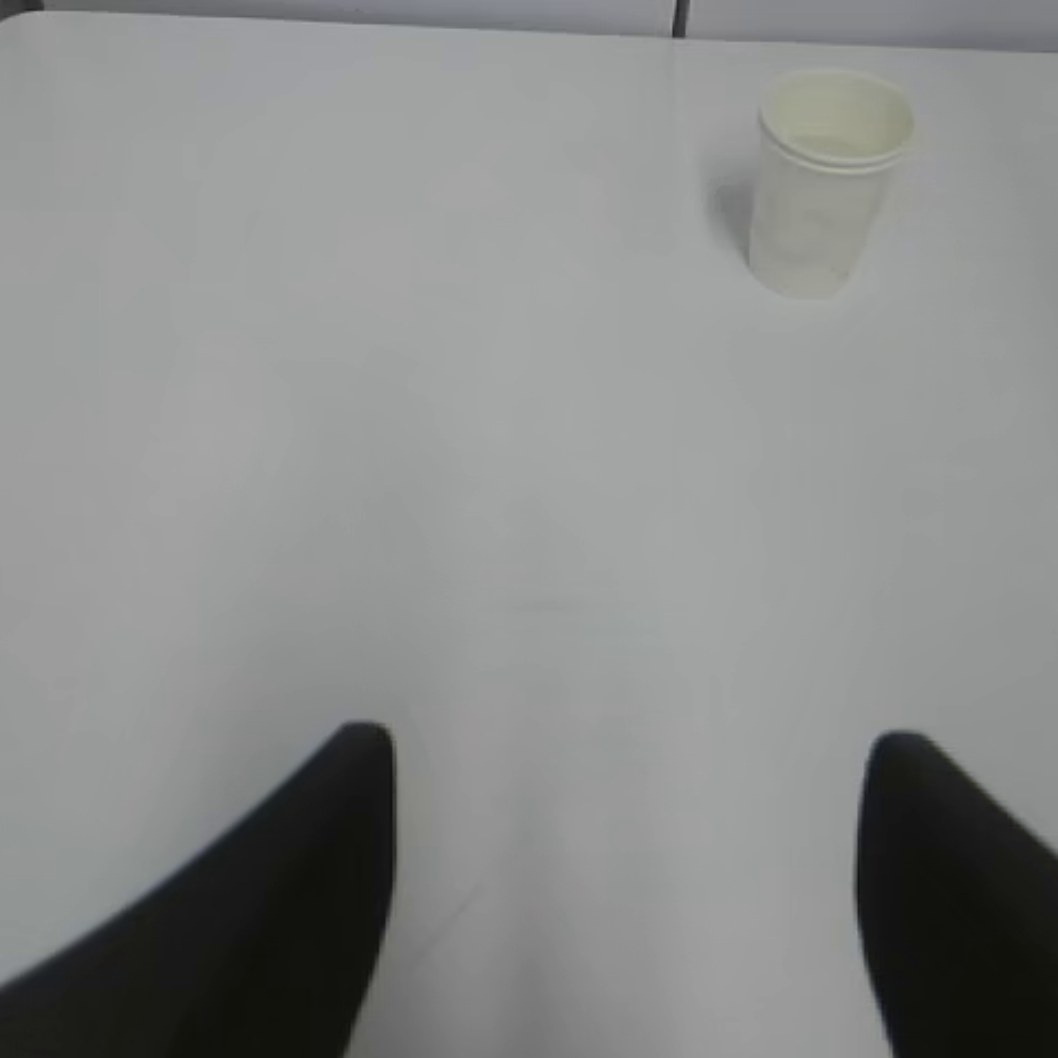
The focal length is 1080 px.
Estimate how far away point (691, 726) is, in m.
0.386
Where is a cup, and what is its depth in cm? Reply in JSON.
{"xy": [836, 126], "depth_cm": 52.5}
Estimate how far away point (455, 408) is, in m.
0.473
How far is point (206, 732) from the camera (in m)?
0.372
